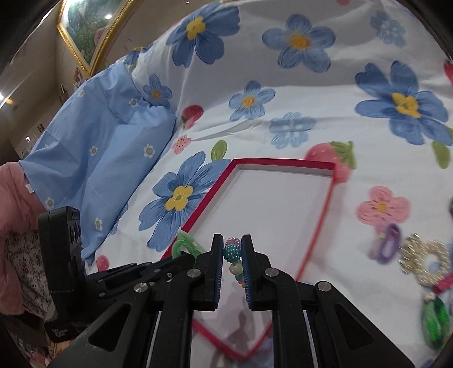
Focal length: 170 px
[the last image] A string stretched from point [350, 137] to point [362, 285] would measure 25.5 centimetres.
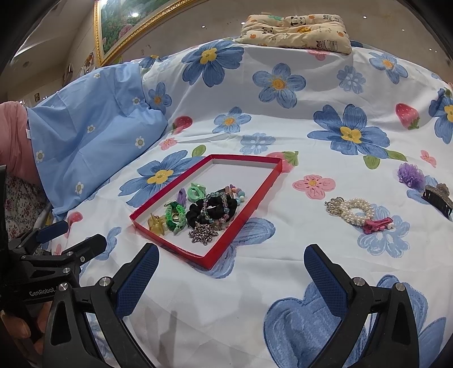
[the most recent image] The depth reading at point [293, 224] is 24.9 centimetres.
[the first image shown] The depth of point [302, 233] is 21.7 centimetres.
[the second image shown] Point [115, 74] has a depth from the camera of 63.4 centimetres.
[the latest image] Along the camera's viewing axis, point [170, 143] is 66.0 centimetres out.
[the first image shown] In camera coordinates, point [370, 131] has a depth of 23.4 centimetres.
